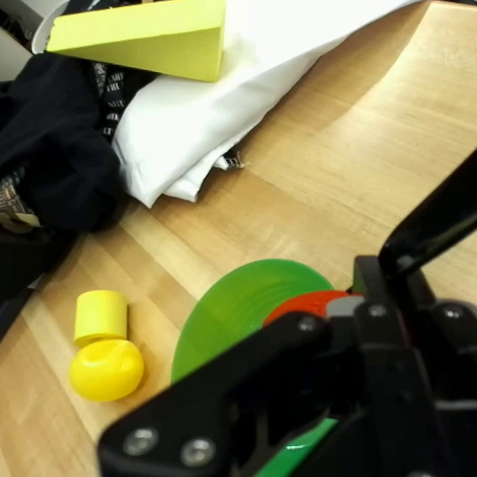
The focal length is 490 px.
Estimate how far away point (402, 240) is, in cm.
14.1
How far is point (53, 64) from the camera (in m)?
0.461
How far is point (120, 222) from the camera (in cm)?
45.4
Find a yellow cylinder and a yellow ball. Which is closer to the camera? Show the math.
Yellow cylinder: pixel (102, 303), depth ≈ 37.6 cm
Yellow ball: pixel (107, 365), depth ≈ 33.8 cm
Compare the depths: 33.8 < 37.6
Closer to the camera: yellow ball
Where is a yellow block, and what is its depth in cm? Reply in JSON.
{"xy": [160, 37], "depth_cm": 39.1}
